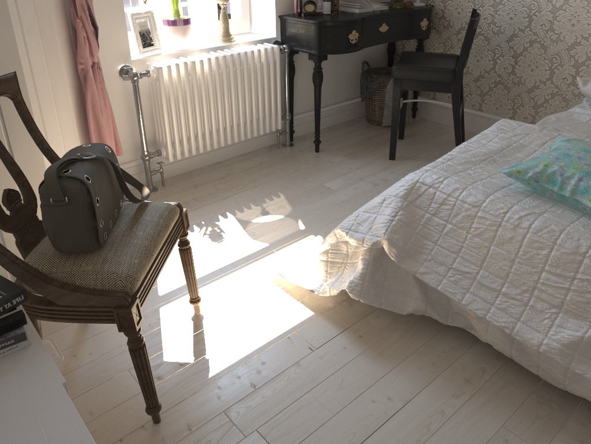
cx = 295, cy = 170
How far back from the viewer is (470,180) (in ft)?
5.59

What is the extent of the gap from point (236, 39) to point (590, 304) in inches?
94.6

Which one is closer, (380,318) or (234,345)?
(234,345)

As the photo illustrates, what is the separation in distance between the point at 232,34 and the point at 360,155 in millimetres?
1119

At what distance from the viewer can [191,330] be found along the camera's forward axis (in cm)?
179

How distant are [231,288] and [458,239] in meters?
0.89

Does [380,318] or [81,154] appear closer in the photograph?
[81,154]

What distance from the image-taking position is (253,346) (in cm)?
172

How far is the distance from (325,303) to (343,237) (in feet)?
0.88

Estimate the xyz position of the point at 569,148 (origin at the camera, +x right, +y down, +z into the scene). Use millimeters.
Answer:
(866, -69, 1607)

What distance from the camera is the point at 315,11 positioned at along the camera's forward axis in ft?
10.8

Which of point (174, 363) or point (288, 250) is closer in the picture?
point (174, 363)

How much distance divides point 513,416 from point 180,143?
2.03 metres

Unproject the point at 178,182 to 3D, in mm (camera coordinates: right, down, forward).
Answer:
(-661, 70, 2881)

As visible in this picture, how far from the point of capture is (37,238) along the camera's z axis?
1.52 m

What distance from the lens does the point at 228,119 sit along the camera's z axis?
2914 mm

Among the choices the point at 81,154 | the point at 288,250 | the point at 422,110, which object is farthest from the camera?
the point at 422,110

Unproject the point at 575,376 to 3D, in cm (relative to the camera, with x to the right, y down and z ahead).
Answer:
(77, 57, 140)

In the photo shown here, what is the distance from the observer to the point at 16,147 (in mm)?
1753

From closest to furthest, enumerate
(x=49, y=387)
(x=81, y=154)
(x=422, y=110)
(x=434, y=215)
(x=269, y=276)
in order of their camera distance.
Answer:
1. (x=49, y=387)
2. (x=81, y=154)
3. (x=434, y=215)
4. (x=269, y=276)
5. (x=422, y=110)

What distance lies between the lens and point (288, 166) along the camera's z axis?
10.1ft

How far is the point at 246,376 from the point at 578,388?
37.6 inches

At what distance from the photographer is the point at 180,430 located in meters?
1.43
